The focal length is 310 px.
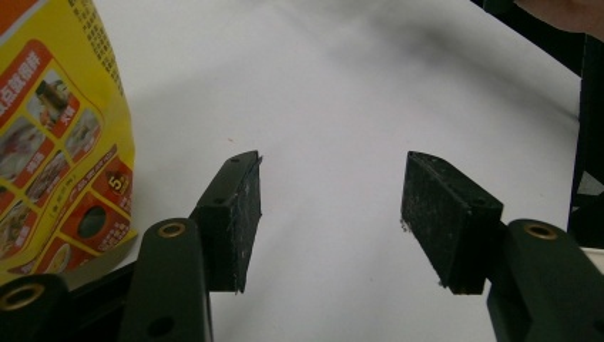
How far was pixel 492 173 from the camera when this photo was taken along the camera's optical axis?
247 mm

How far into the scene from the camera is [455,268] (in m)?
0.077

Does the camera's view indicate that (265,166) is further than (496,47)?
No

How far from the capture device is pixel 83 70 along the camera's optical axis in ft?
0.311

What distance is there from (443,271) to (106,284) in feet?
0.262

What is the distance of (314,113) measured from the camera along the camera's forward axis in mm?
219

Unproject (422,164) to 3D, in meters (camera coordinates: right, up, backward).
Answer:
(0.037, 0.002, -0.094)

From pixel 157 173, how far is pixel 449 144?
215 mm

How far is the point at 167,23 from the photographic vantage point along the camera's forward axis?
218 millimetres

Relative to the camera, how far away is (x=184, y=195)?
0.163m

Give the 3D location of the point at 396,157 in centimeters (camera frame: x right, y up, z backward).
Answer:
(6.9, 0.9, -22.2)

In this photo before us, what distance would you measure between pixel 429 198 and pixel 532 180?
0.761ft

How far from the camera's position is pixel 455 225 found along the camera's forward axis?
0.248ft

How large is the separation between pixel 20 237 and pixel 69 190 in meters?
0.022

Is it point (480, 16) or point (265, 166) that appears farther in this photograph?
point (480, 16)

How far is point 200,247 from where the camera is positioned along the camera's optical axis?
0.219 feet

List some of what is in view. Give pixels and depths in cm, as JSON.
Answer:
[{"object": "standing yellow pouch", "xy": [57, 134], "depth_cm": 8.6}]

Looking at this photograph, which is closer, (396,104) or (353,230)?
(353,230)
